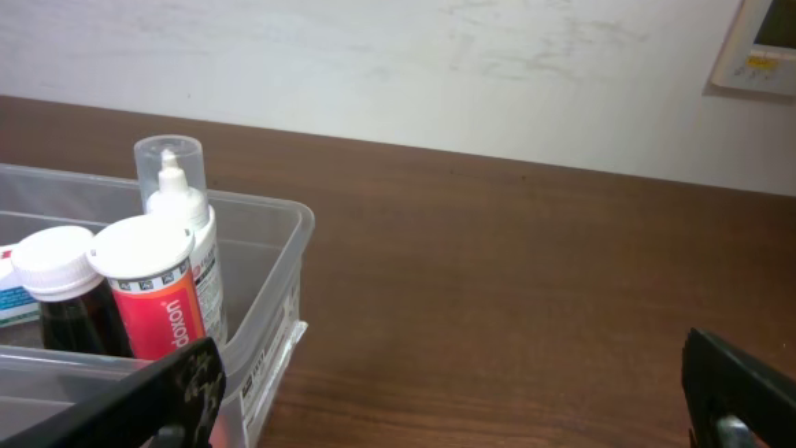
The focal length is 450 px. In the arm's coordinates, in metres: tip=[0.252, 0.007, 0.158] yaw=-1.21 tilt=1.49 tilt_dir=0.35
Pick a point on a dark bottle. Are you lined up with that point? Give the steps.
Dark bottle: at (80, 318)
Going straight down, the gripper lands: below the image
Gap right in the image ≈ -0.146 m
Gap up in the image ≈ 0.075 m
Image right, in the arm's axes = (cos(yaw), sin(yaw)) = (cos(-1.21), sin(-1.21)) = (0.353, -0.936)
Image up, in the arm's axes = (-sin(yaw), cos(yaw)) = (0.936, 0.353)
Move = gap right · image right + gap up · image up = -0.146 · (0.353, -0.936) + 0.075 · (0.936, 0.353) = (0.019, 0.163) m
New position = tip + move = (0.252, 0.007) + (0.019, 0.163) = (0.271, 0.170) m
Distance to move = √(0.019² + 0.163²) = 0.164 m
Lined up (within 0.02 m)? 0.164 ≥ 0.02, so no
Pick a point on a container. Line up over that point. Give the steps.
Container: at (50, 199)
Going straight down, the gripper lands: below the image
Gap right in the image ≈ -0.234 m
Gap up in the image ≈ 0.175 m
Image right, in the arm's axes = (cos(yaw), sin(yaw)) = (cos(-1.21), sin(-1.21)) = (0.353, -0.936)
Image up, in the arm's axes = (-sin(yaw), cos(yaw)) = (0.936, 0.353)
Move = gap right · image right + gap up · image up = -0.234 · (0.353, -0.936) + 0.175 · (0.936, 0.353) = (0.081, 0.281) m
New position = tip + move = (0.252, 0.007) + (0.081, 0.281) = (0.333, 0.288) m
Distance to move = √(0.081² + 0.281²) = 0.292 m
Lined up already (within 0.02 m)? 0.292 ≥ 0.02, so no
